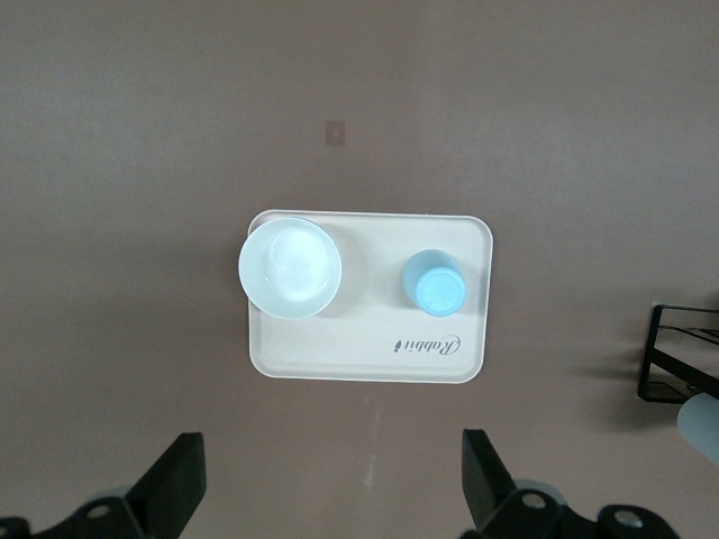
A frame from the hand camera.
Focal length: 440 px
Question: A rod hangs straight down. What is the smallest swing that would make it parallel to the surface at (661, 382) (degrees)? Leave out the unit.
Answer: 86

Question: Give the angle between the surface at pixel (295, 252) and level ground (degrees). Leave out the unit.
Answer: 3

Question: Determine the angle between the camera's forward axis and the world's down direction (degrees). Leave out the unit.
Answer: 9

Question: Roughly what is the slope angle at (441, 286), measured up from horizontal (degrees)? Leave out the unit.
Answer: 3

